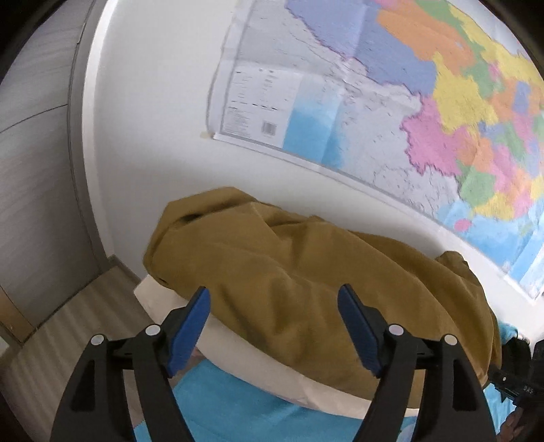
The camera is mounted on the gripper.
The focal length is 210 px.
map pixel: column 425, row 102
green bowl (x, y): No green bowl in view.
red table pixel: Not visible.
